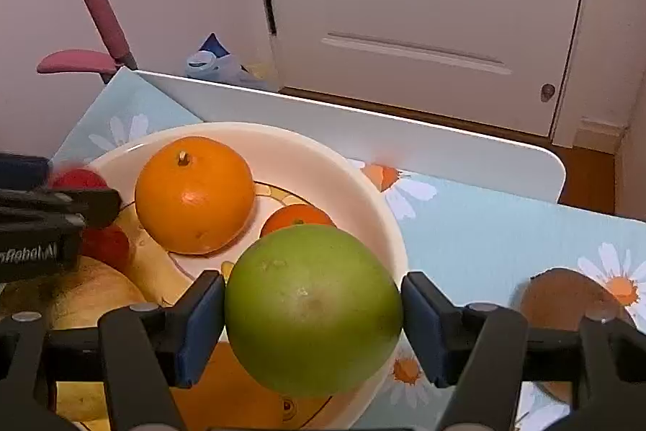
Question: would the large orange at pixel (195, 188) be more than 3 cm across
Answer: Yes

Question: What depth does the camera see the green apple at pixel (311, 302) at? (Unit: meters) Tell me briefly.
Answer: The green apple at pixel (311, 302) has a depth from the camera of 0.120 m.

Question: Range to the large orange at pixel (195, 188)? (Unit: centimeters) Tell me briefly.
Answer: The distance between the lens and the large orange at pixel (195, 188) is 24.8 cm.

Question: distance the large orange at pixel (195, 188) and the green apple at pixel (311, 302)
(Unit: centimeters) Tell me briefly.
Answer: Straight-line distance, the large orange at pixel (195, 188) to the green apple at pixel (311, 302): 14.0 cm.

